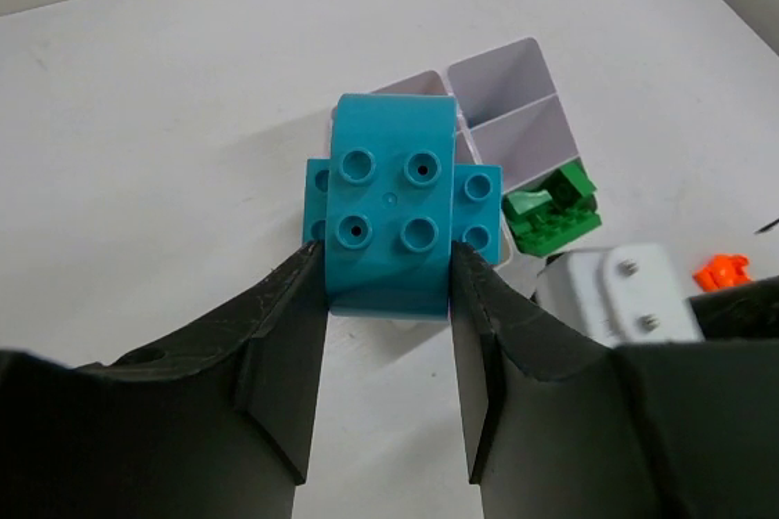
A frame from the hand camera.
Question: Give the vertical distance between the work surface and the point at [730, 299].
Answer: 241 millimetres

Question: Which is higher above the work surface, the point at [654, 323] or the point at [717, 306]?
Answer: The point at [654, 323]

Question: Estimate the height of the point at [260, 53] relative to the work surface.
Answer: 0 millimetres

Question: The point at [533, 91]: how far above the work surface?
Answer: 95 millimetres

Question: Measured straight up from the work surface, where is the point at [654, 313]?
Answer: 282 millimetres

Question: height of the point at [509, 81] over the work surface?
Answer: 84 millimetres

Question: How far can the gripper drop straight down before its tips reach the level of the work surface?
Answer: 303 millimetres

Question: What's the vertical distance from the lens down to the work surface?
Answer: 441 millimetres

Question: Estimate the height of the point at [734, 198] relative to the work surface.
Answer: 0 millimetres

